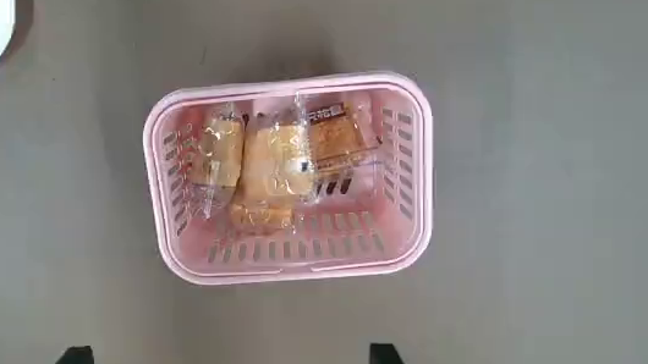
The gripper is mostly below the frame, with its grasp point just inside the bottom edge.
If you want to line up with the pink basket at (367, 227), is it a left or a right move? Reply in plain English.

For alignment with the pink basket at (367, 227), the direction of travel is right.

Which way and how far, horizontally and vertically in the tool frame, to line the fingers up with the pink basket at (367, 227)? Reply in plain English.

The sideways and vertical offset from the gripper's axis to the pink basket at (367, 227) is 12.8 cm to the right and 4.3 cm down.

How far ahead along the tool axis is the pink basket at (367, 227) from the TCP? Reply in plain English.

For the fingertips to be even with the pink basket at (367, 227), the arm must advance 38.6 cm.

